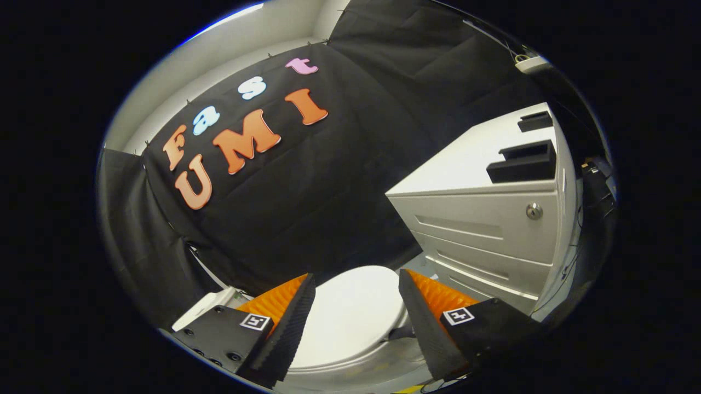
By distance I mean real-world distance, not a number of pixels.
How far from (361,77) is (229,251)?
1.667 metres

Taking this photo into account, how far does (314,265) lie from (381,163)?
2.993 ft

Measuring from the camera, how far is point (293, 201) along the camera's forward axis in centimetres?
101.1

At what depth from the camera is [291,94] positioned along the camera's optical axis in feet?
2.755

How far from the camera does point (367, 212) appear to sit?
1.118 m

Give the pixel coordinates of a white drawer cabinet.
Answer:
[493,219]

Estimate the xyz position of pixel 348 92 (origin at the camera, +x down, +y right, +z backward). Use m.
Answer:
(-0.782, -0.050, -0.897)

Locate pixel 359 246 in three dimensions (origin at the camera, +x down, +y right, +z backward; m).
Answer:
(0.330, 0.023, -1.191)

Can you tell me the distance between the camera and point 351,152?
991 mm

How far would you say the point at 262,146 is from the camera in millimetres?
886

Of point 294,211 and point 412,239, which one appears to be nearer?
point 294,211

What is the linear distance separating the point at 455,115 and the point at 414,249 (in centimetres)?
112.8

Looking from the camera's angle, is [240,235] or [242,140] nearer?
[242,140]

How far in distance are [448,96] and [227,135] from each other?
53.45 inches

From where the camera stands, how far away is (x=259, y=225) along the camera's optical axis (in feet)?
3.359

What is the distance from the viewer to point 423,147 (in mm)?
1047

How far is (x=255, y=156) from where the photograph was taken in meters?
0.904

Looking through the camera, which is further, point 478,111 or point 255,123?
point 255,123

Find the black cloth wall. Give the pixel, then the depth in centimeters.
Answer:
(329,191), 103.6 centimeters
